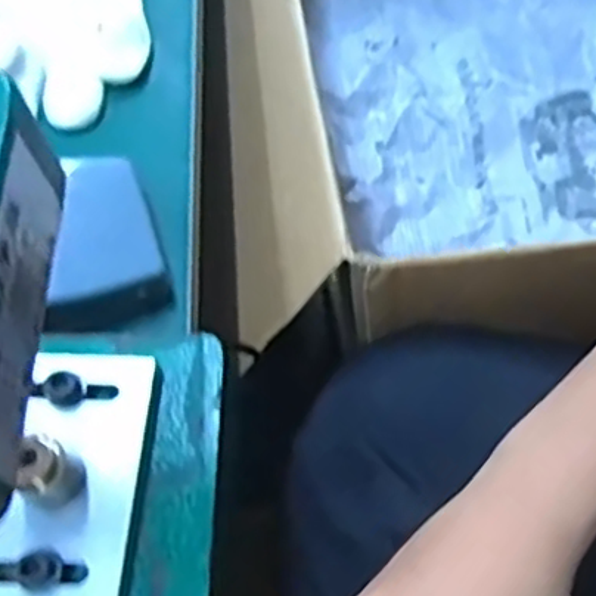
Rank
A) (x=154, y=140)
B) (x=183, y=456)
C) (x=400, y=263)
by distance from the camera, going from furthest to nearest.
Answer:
(x=154, y=140), (x=400, y=263), (x=183, y=456)

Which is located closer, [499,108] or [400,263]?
[400,263]

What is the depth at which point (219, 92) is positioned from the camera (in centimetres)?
51.7

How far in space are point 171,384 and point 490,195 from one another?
1.079 feet

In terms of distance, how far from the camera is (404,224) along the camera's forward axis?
58.9cm

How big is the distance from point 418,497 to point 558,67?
0.400 m

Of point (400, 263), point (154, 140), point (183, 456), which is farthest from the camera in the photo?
point (154, 140)

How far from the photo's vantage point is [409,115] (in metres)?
0.615

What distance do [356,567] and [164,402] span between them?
0.382ft

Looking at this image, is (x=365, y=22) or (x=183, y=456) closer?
(x=183, y=456)

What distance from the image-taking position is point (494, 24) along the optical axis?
644 millimetres

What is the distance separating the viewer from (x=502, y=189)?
58.7 centimetres

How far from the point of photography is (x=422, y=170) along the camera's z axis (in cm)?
60.5

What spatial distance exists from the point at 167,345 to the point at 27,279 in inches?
6.51

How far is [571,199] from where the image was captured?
0.571 metres

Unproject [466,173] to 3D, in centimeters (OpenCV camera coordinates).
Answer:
(12.6, -9.2, 60.5)

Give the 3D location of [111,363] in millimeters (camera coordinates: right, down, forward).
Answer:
(-73, 27, 347)

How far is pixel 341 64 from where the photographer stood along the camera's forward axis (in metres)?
0.633

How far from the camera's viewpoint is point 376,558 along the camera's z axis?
0.367 meters

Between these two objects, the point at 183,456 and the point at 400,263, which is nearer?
the point at 183,456

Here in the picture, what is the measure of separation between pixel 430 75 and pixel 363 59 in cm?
5.1

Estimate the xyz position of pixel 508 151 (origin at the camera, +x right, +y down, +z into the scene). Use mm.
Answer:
(158, -110, 609)

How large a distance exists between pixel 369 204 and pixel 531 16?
218 mm
